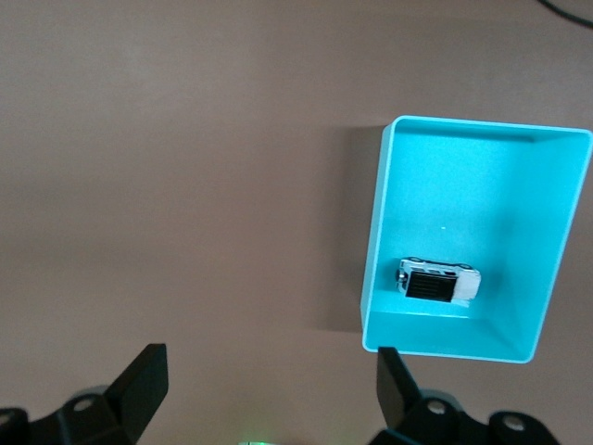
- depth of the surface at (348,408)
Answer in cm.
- It's about 64.7 centimetres away.
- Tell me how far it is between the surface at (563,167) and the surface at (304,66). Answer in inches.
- Approximately 14.4 inches.
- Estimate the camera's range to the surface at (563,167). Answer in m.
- Depth: 0.448 metres.
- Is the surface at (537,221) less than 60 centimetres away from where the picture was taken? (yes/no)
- yes
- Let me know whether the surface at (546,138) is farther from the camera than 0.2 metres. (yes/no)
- yes
